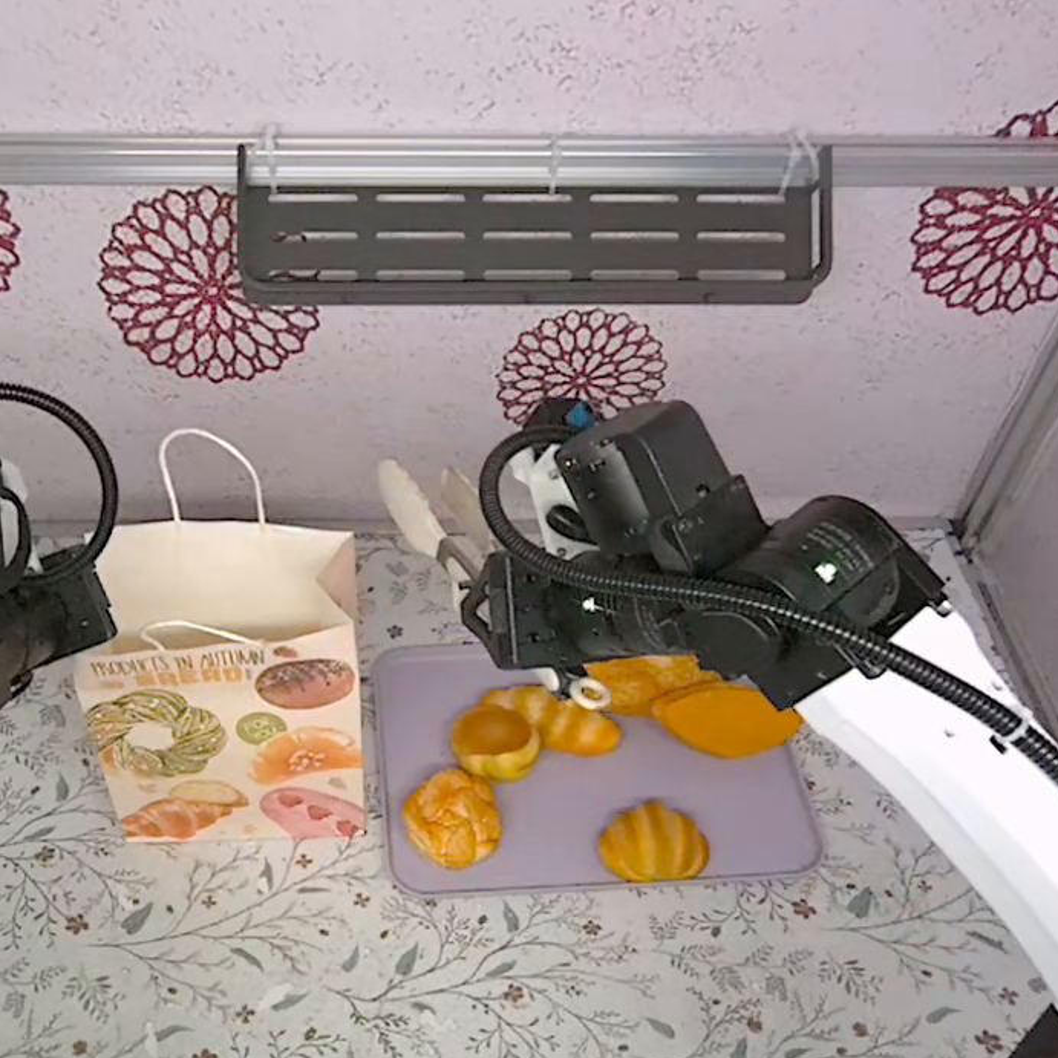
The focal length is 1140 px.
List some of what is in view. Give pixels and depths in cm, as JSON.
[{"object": "printed white paper bag", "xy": [221, 703], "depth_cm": 86.5}, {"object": "knotted golden bun", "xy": [453, 818], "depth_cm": 96.7}]
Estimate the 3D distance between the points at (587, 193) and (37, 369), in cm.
54.9
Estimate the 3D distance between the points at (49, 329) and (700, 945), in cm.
81.1
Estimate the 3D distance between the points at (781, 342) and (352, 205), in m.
0.451
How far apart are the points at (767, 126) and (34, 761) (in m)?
0.842
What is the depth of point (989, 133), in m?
0.953
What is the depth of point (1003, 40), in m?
0.893
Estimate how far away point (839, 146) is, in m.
0.936
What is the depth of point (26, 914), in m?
0.956
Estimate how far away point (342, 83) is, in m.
0.914
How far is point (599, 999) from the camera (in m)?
0.909
